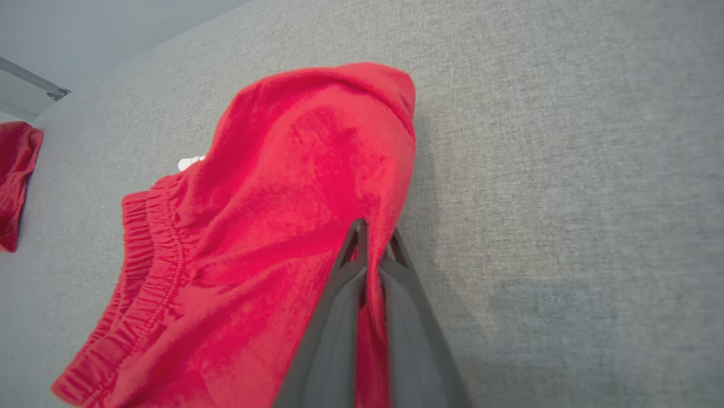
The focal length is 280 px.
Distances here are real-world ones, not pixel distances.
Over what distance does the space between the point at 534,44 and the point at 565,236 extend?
0.095 meters

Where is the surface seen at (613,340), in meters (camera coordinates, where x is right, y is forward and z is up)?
(0.088, 0.092, -0.047)

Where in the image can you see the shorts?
[294, 186]

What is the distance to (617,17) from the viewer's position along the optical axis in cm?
12.3

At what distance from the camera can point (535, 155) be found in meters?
0.117

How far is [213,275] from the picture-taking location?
0.145m

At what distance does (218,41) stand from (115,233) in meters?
0.183

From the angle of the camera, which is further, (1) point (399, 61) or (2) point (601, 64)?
(1) point (399, 61)

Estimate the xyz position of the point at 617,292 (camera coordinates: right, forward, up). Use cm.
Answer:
(9.2, 9.5, -3.2)

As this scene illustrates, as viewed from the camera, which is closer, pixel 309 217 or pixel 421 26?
pixel 309 217

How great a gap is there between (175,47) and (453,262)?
1.098 ft

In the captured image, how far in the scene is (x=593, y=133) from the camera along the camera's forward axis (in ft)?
0.366

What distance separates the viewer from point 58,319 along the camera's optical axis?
0.214 m

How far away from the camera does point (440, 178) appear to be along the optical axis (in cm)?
12.8

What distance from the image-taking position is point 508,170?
0.391 feet

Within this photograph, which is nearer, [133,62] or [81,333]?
[81,333]

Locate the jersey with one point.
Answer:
(17, 181)

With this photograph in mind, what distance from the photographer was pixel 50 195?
0.277 meters

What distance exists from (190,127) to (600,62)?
0.831ft
